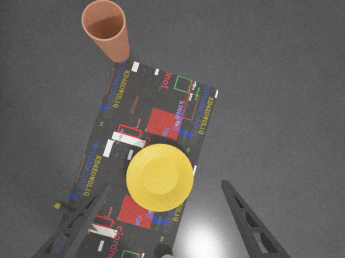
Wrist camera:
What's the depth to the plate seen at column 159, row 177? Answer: 41.3 centimetres
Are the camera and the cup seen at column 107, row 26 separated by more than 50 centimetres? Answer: no
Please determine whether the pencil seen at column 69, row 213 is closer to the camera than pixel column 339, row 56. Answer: yes
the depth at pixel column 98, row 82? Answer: 42.0 centimetres
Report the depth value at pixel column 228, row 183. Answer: 11.6 centimetres
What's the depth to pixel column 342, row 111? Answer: 46.1 centimetres
